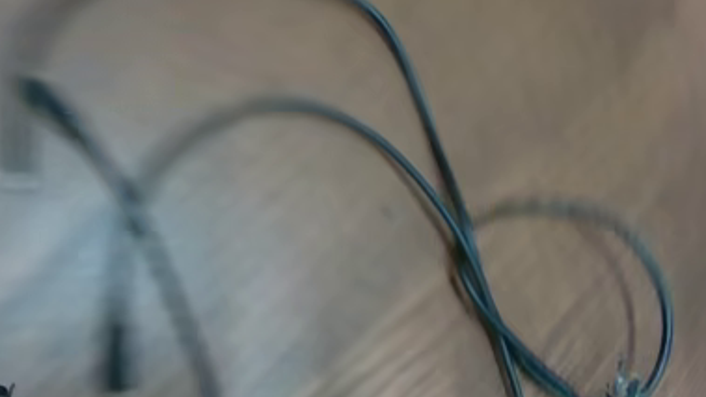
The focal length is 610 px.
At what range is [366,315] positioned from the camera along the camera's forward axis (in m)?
0.282

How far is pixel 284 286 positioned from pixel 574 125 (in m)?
0.194

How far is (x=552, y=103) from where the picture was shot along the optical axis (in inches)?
13.83

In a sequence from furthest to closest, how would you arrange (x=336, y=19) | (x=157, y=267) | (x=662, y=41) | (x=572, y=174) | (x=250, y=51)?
(x=662, y=41) → (x=572, y=174) → (x=336, y=19) → (x=250, y=51) → (x=157, y=267)

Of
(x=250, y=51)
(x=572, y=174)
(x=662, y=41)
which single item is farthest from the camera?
(x=662, y=41)

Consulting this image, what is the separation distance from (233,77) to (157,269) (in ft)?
0.324

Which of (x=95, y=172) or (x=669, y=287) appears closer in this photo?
(x=95, y=172)

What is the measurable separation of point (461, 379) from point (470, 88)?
0.153m

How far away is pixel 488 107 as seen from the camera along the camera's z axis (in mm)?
335

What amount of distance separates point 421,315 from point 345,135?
3.76 inches

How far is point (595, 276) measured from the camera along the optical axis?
330 millimetres

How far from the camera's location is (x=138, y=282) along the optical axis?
25.1 cm

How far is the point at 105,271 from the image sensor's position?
0.248 metres

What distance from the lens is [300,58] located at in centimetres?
30.4

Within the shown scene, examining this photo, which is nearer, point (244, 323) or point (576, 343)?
point (244, 323)

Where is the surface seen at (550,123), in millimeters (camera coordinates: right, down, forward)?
(110, -42, 347)

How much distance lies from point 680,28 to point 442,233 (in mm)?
231

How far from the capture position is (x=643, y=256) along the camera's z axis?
0.345 m

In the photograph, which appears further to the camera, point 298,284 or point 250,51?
point 250,51

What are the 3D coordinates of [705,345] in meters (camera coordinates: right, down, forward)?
(0.195, 0.082, 0.344)

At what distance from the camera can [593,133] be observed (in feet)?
1.167

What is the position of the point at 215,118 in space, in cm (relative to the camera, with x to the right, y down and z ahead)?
(-6.5, -3.7, 28.2)

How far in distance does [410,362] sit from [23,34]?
0.754 ft
